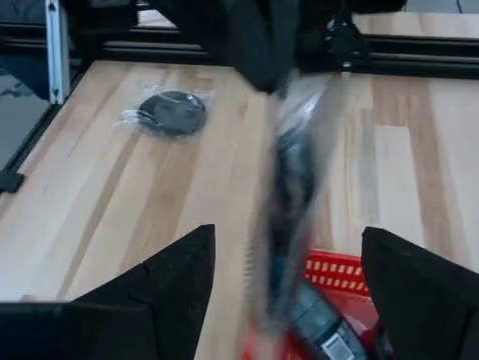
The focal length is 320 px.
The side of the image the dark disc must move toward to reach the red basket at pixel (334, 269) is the right.
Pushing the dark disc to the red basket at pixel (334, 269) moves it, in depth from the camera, closer
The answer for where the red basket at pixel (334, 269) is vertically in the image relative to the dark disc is down.
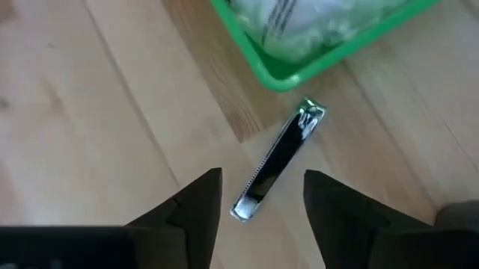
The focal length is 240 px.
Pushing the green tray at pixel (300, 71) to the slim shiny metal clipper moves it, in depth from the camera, farther
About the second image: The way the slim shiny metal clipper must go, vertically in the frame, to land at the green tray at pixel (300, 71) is up.
